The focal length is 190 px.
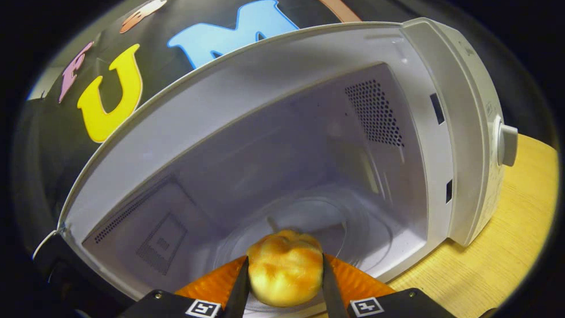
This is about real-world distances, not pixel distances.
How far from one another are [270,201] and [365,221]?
157mm

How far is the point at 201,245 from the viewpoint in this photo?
231mm

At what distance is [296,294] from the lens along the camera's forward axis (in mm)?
88

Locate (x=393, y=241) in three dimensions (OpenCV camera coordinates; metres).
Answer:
(0.104, 0.085, 0.136)

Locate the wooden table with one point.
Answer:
(493,268)

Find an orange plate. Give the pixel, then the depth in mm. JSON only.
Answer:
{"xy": [212, 285], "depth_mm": 80}

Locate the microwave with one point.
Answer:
[281, 158]

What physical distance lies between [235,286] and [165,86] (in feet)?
1.558

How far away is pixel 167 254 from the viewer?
16.0cm

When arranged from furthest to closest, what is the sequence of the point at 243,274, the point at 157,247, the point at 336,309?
the point at 157,247
the point at 243,274
the point at 336,309

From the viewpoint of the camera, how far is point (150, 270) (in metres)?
0.115

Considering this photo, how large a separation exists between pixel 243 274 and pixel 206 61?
1.529ft

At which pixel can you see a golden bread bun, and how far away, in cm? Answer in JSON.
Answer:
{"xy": [285, 273], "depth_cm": 9.8}

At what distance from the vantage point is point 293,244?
123 mm

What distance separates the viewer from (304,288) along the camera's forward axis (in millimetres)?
91

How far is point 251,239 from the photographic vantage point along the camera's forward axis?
0.749ft

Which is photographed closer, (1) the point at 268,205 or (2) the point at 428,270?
(2) the point at 428,270

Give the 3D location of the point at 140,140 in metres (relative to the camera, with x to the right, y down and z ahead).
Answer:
(-0.066, -0.012, 0.069)

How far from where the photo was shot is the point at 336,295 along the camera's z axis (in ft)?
0.229

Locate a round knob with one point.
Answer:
(507, 144)

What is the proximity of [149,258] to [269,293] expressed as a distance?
13.4 cm

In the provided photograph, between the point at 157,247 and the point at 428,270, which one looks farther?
the point at 157,247
